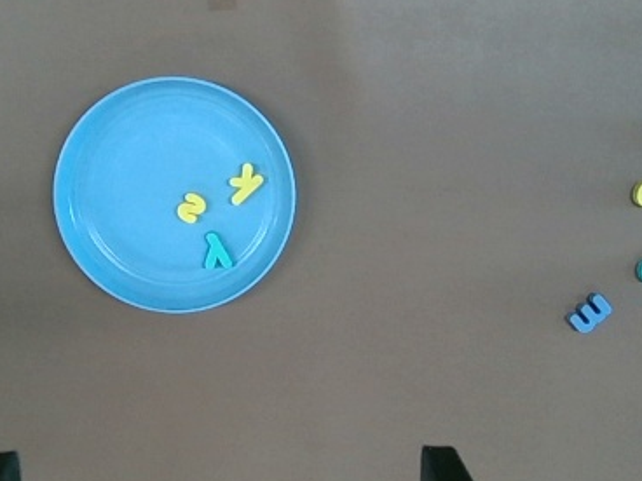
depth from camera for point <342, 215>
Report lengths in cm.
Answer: 59.8 cm
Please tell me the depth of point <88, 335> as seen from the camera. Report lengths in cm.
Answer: 58.9 cm
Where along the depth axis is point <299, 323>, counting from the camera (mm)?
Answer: 615 mm
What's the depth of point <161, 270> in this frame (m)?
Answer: 0.578 m
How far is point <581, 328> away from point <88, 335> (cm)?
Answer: 45.1 cm
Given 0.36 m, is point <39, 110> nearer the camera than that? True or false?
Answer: False
